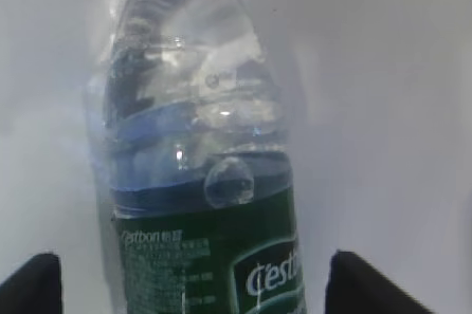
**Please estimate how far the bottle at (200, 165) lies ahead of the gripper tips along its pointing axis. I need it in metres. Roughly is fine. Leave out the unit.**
0.04

